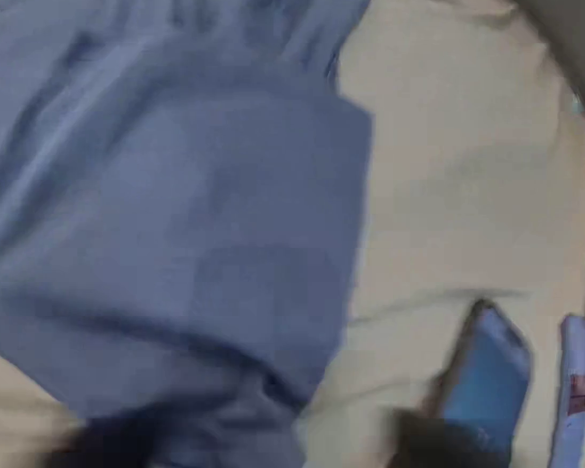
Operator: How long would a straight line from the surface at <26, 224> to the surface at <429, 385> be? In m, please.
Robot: 0.27 m
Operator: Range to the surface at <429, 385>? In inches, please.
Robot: 6 in
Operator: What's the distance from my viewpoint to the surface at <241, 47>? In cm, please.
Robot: 21 cm
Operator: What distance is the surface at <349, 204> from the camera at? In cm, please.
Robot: 16 cm
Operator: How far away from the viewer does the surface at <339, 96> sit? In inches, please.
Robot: 7 in
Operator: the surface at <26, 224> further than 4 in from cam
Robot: yes
